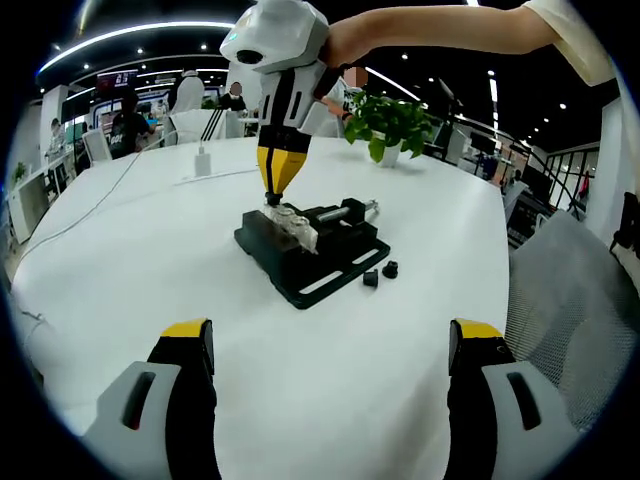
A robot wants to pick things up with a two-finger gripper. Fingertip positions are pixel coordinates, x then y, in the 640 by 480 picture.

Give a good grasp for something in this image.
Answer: [[352, 274], [387, 287]]

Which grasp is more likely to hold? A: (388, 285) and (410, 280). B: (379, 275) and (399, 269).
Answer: B

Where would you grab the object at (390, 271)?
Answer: [[389, 258], [392, 287]]

